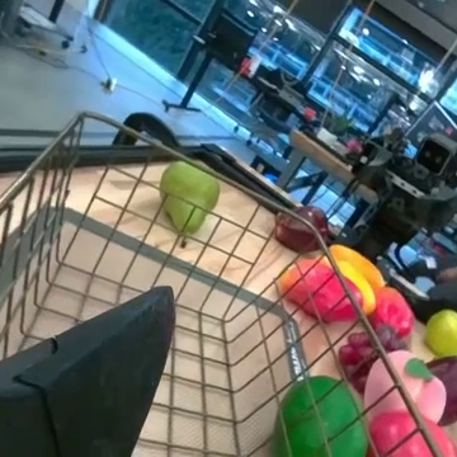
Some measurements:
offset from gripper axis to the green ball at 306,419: 3 millimeters right, 156 millimeters down
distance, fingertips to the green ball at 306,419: 196 millimeters
